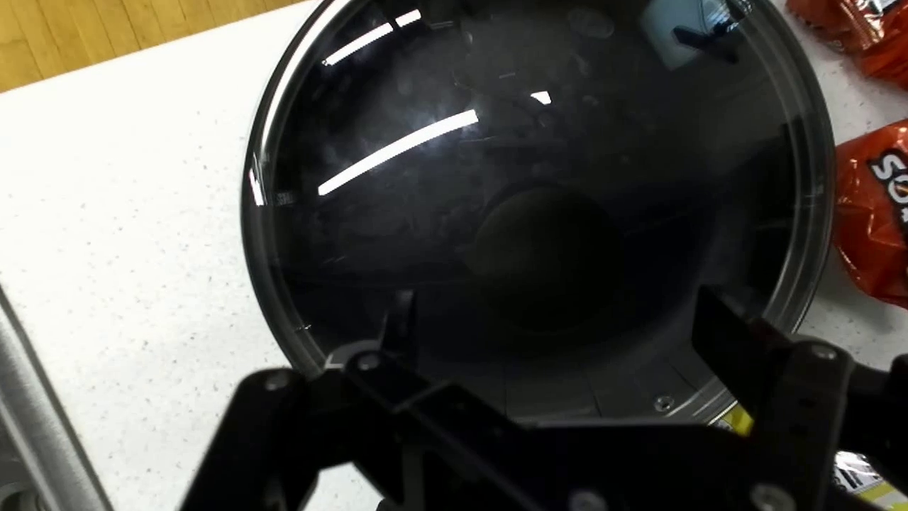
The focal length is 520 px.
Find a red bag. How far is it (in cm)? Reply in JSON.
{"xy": [871, 196], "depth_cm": 27.2}
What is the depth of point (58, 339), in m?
0.338
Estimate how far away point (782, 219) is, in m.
0.265
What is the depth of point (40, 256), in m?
0.324
